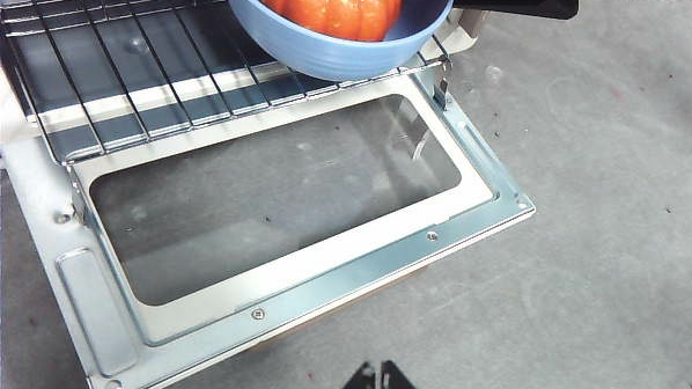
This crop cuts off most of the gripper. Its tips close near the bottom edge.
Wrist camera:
left or right to line up w/ the orange pumpkin @ (355, 7)? Tell me briefly.
Answer:
Going by the photo, left.
From the end effector's own viewpoint, up or down to point at the orange pumpkin @ (355, 7)? Answer in a sentence.
Answer:
Head up to aim at the orange pumpkin @ (355, 7).
In the photo, does the blue bowl @ (325, 57) appear to the left of the hand? Write 1 for yes and 0 for no.
Answer:
1
Going by the picture from the wrist, should the gripper shift up or shift down to point at the blue bowl @ (325, 57)? Answer in a sentence.
Answer:
Move the hand up.
